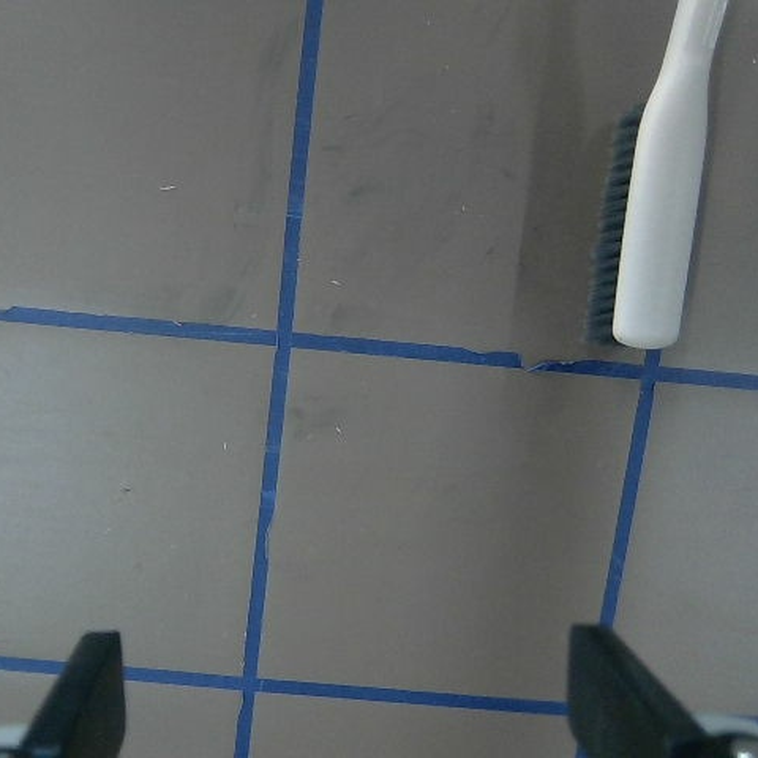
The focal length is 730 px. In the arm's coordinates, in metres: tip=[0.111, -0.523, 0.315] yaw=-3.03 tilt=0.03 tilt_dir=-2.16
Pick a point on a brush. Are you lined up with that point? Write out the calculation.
Brush: pixel (654, 180)
Where the gripper would land: (301, 429)
Offset right in the image ≈ 0.194 m
Offset up in the image ≈ 0.143 m
Image right, in the arm's axes = (cos(yaw), sin(yaw)) = (cos(-3.03), sin(-3.03)) = (-0.994, -0.111)
Image up, in the arm's axes = (-sin(yaw), cos(yaw)) = (0.111, -0.994)
Move = offset right × image right + offset up × image up = 0.194 × (-0.994, -0.111) + 0.143 × (0.111, -0.994) = (-0.177, -0.164) m
Goal = tip + move = (0.111, -0.523) + (-0.177, -0.164) = (-0.066, -0.687) m
Length of the move = √((-0.177)² + (-0.164)²) = 0.241 m
Lined up (within 0.02 m)? 0.241 ≥ 0.02, so no
